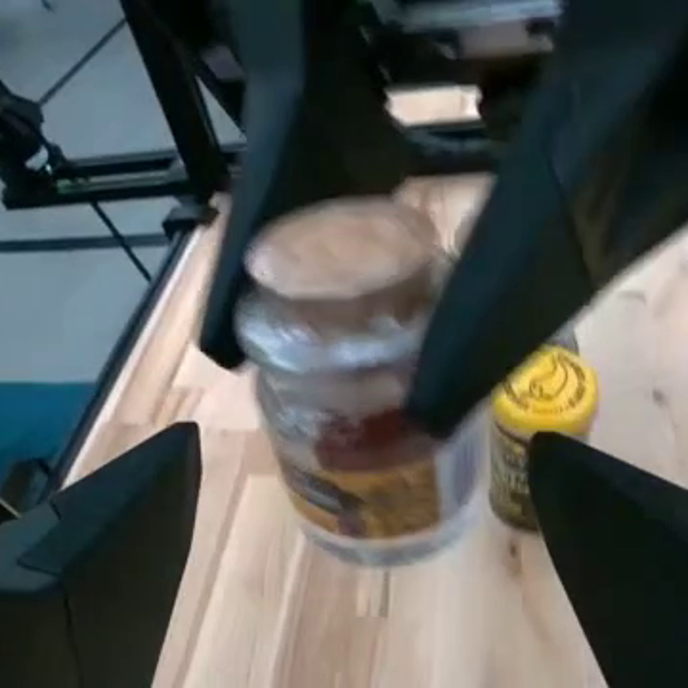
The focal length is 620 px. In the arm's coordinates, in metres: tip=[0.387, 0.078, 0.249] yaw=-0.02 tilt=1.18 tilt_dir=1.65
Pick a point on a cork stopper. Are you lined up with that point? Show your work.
Cork stopper: at (339, 260)
Going straight down, the gripper lands at: (369, 454)
Error right in the image ≈ 0.002 m
Error up in the image ≈ 0.012 m
Image right, in the arm's axes = (cos(yaw), sin(yaw)) = (cos(-0.02), sin(-0.02)) = (1.000, -0.020)
Image up, in the arm's axes = (-sin(yaw), cos(yaw)) = (0.020, 1.000)
Move = error right * image right + error up * image up = 0.002 * (1.000, -0.020) + 0.012 * (0.020, 1.000) = (0.002, 0.012) m
Goal = tip + move = (0.387, 0.078) + (0.002, 0.012) = (0.389, 0.090) m
Distance to move = sqrt(0.002^2 + 0.012^2) = 0.012 m
Lined up (within 0.02 m)? 0.012 < 0.02, so yes
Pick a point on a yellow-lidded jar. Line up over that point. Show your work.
Yellow-lidded jar: at (543, 402)
Going straight down, the gripper lands at: (369, 454)
Error right in the image ≈ 0.065 m
Error up in the image ≈ 0.120 m
Image right, in the arm's axes = (cos(yaw), sin(yaw)) = (cos(-0.02), sin(-0.02)) = (1.000, -0.020)
Image up, in the arm's axes = (-sin(yaw), cos(yaw)) = (0.020, 1.000)
Move = error right * image right + error up * image up = 0.065 * (1.000, -0.020) + 0.120 * (0.020, 1.000) = (0.067, 0.119) m
Goal = tip + move = (0.387, 0.078) + (0.067, 0.119) = (0.454, 0.197) m
Distance to move = sqrt(0.067^2 + 0.119^2) = 0.137 m
Lined up already (within 0.02 m)? 0.137 >= 0.02, so no
